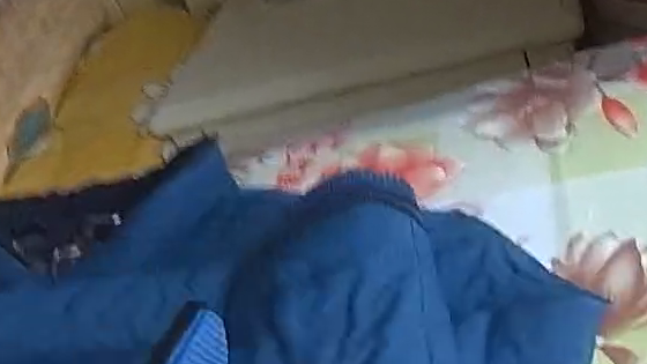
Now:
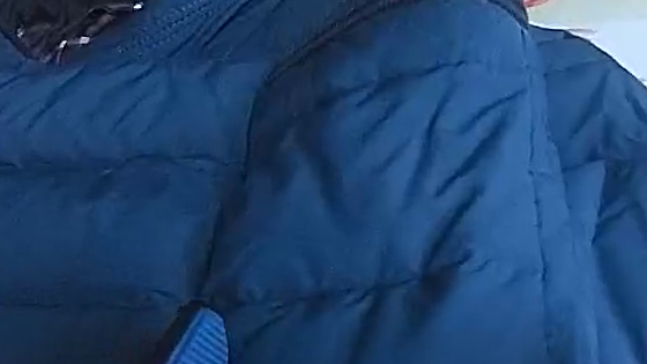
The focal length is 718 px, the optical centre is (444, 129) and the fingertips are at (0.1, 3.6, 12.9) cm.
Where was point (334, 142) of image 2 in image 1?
[284, 319]
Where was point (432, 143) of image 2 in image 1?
[353, 313]
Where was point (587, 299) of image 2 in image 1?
out of view
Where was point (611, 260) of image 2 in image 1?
out of view
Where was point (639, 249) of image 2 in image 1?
out of view
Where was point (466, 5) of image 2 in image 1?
[371, 212]
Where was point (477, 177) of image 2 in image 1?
[385, 332]
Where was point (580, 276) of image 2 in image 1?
out of view
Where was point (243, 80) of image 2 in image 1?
[213, 280]
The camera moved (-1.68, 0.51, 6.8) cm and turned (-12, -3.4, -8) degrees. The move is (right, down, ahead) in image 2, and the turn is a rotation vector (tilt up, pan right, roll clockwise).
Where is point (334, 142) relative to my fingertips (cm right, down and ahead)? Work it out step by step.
Same point in image 1: (284, 319)
Lens distortion: too large to triangulate
Estimated depth ≈ 14.5 cm
Right of the camera = (x − centre x) × depth / focal length = (334 − 444) × 14.5 / 718 = -2.2 cm
Down from the camera = (y − centre y) × depth / focal length = (142 − 129) × 14.5 / 718 = 0.3 cm
Offset = (right, down, depth) − fingertips = (-2.2, 0.3, 14.5) − (0.1, 3.6, 12.9) = (-2.3, -3.3, 1.6) cm
Would the fingertips close on that exact spot? no
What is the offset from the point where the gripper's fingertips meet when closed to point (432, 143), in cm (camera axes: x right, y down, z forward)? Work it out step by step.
Same point in image 1: (353, 313)
Lens distortion: too large to triangulate
Estimated depth ≈ 14.3 cm
Right of the camera = (x − centre x) × depth / focal length = (432 − 444) × 14.3 / 718 = -0.2 cm
Down from the camera = (y − centre y) × depth / focal length = (143 − 129) × 14.3 / 718 = 0.3 cm
Offset = (right, down, depth) − fingertips = (-0.2, 0.3, 14.3) − (0.1, 3.6, 12.9) = (-0.3, -3.3, 1.4) cm
Would the fingertips close on that exact spot? no
